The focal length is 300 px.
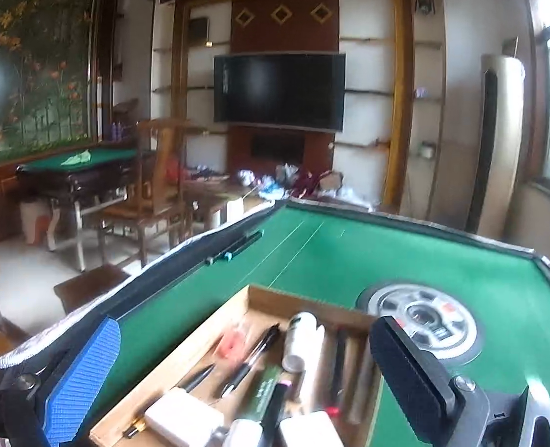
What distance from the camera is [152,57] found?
2.767 meters

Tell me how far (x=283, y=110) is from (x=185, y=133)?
1179 mm

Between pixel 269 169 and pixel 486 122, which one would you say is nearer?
pixel 486 122

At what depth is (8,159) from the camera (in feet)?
6.546

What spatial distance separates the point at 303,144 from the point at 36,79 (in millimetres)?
2774

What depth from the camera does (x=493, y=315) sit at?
42.0 centimetres

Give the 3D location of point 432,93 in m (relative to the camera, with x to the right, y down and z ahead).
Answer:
(1.296, -1.039, 2.055)

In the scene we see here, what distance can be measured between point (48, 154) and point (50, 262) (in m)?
1.251

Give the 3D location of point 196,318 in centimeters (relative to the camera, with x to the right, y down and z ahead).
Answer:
(-10.6, 13.1, 39.4)

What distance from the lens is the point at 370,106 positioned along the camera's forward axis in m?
2.367

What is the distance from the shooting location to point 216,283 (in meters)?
0.486

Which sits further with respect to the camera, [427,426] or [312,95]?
[312,95]

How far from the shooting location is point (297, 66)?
236.1 cm

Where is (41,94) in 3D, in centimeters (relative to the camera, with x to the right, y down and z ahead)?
(-231.7, -134.0, 218.4)

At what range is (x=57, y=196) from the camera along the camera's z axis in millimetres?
1468

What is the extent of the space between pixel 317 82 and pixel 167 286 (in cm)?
235.7

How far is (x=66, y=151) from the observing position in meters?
2.530

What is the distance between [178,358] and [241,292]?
5.54 inches

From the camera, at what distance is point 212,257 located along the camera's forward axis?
554mm

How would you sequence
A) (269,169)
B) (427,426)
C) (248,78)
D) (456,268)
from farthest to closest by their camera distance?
(269,169) → (248,78) → (456,268) → (427,426)

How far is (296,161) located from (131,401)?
8.734ft

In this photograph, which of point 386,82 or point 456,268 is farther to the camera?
point 386,82

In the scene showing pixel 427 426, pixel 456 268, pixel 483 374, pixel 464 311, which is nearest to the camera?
pixel 427 426
